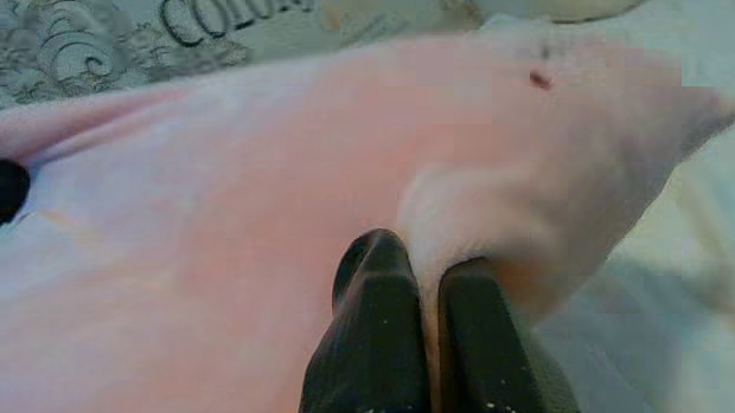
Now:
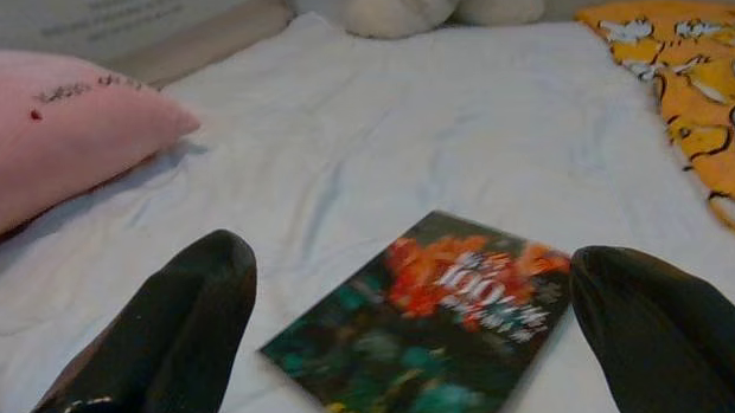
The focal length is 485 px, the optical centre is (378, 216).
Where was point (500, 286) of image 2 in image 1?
out of view
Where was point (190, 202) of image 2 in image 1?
hidden
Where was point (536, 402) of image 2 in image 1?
out of view
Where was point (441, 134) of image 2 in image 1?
out of view
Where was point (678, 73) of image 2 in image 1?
out of view
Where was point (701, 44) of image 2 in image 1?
out of view
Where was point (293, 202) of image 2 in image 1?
[683, 213]
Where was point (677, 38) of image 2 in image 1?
out of view
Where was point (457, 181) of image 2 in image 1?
out of view
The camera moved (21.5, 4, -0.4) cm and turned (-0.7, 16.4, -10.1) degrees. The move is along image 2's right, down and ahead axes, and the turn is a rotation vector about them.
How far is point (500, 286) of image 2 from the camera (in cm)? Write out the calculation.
Match in image 1: out of view, so can't triangulate
Depth ≈ 33.5 cm
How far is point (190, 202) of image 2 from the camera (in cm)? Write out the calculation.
Match in image 1: hidden, so can't triangulate
Depth ≈ 48.8 cm
